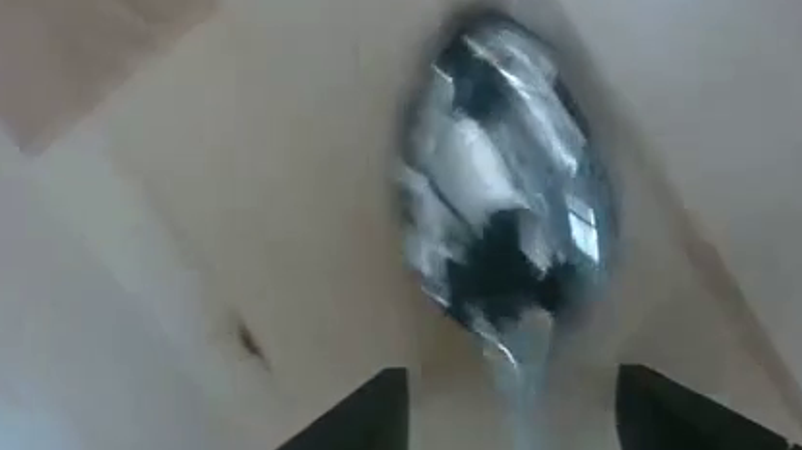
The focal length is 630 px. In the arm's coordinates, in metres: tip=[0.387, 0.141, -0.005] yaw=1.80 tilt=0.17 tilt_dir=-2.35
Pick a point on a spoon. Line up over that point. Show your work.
Spoon: at (503, 192)
Spot straight below the gripper: (514, 371)
Gap right in the image: about -0.002 m
Gap up in the image: about 0.033 m
Image right, in the arm's axes = (cos(yaw), sin(yaw)) = (cos(1.80), sin(1.80)) = (-0.227, 0.974)
Image up, in the arm's axes = (-sin(yaw), cos(yaw)) = (-0.974, -0.227)
Move = gap right * image right + gap up * image up = -0.002 * (-0.227, 0.974) + 0.033 * (-0.974, -0.227) = (-0.032, -0.009) m
Target = tip + move = (0.387, 0.141) + (-0.032, -0.009) = (0.355, 0.132) m
Distance to move = sqrt((-0.032)^2 + (-0.009)^2) = 0.033 m
Lined up already (within 0.02 m)? 0.033 >= 0.02, so no
